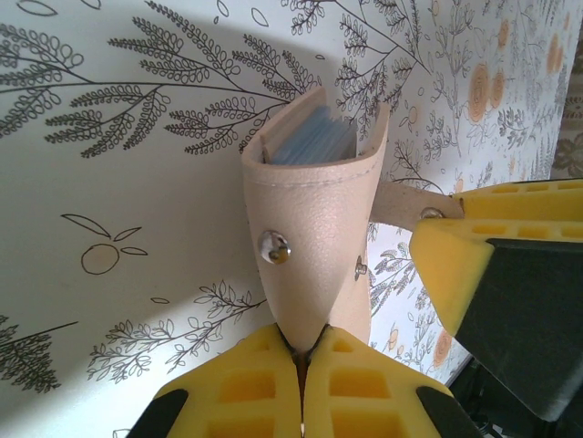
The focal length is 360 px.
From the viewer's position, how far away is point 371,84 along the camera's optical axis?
15.3 centimetres

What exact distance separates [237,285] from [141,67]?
0.071 metres

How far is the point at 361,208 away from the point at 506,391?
381mm

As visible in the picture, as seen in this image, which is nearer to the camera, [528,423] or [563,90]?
[528,423]

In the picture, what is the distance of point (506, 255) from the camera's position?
0.331 feet

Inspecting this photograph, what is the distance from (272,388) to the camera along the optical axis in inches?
2.75

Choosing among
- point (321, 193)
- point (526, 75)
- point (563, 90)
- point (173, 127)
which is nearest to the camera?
point (321, 193)

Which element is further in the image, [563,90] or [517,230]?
[563,90]

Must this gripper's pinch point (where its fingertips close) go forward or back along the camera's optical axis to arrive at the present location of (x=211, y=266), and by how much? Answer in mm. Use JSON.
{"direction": "forward", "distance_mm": 18}

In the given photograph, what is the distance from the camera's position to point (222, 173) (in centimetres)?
10.7

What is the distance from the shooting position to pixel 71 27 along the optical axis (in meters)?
0.073

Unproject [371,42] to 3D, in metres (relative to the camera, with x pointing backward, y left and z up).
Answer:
(-0.147, -0.032, 0.074)

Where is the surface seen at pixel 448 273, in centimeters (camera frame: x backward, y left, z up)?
(-11.8, -5.1, -1.8)

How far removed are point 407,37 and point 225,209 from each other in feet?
0.410

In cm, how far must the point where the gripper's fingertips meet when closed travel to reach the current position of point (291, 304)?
2.3

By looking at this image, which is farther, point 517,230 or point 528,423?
point 528,423

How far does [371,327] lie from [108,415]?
13.8 centimetres

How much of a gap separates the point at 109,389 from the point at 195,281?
0.117 ft

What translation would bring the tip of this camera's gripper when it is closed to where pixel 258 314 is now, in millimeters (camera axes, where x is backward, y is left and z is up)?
(-37, 15, 0)

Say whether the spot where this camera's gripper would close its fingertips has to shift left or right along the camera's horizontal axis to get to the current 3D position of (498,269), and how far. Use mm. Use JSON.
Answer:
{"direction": "right", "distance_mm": 58}

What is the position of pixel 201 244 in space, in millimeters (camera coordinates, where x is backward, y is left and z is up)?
(-107, 28, -7)

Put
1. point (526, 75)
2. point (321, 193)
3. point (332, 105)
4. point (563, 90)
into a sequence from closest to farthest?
point (321, 193), point (332, 105), point (526, 75), point (563, 90)

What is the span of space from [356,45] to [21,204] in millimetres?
125

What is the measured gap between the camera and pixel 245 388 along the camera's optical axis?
7.1cm

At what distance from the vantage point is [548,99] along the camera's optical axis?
1.332 feet

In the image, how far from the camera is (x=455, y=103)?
221 millimetres

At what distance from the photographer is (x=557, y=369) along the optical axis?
10.0 cm
